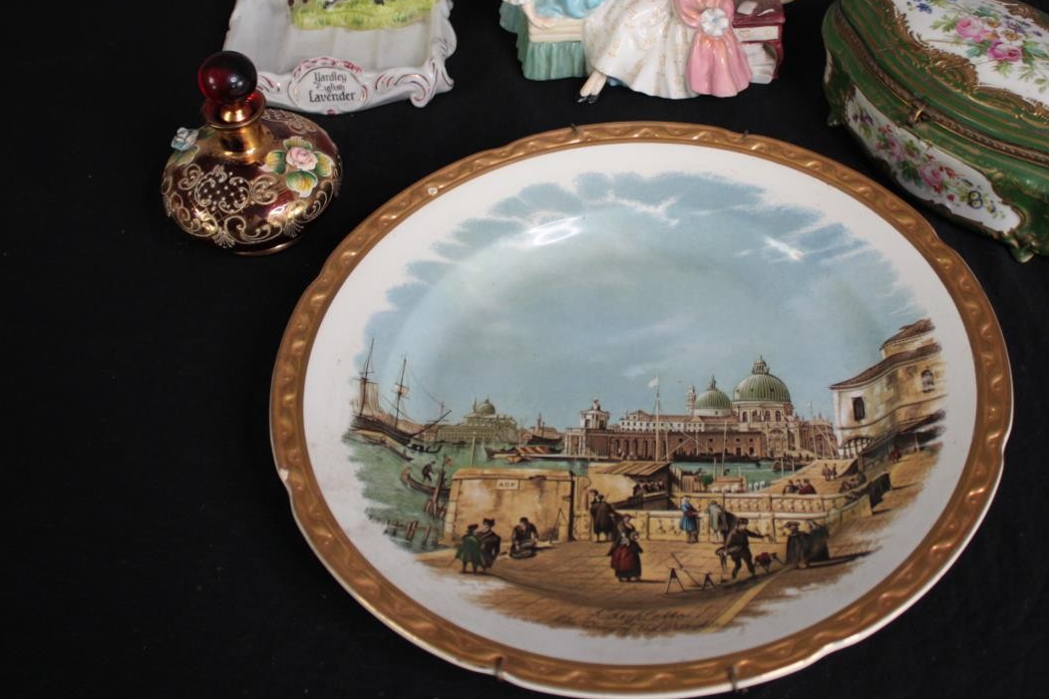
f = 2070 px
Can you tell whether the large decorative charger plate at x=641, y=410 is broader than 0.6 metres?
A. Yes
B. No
B. No
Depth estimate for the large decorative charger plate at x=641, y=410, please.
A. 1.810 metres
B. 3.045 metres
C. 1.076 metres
C. 1.076 metres
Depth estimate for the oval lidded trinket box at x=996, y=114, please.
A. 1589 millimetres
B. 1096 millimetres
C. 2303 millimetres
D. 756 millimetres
B. 1096 millimetres
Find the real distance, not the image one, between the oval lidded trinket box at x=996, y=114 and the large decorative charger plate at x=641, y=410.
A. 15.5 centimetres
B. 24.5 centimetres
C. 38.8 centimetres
B. 24.5 centimetres
